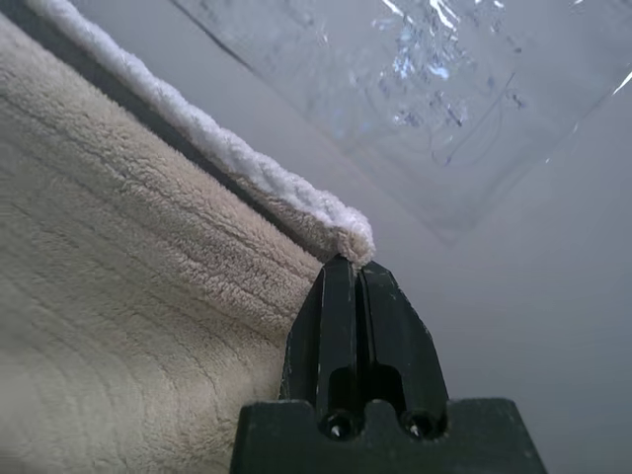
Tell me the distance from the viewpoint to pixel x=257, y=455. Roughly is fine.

Approximately 58 millimeters.

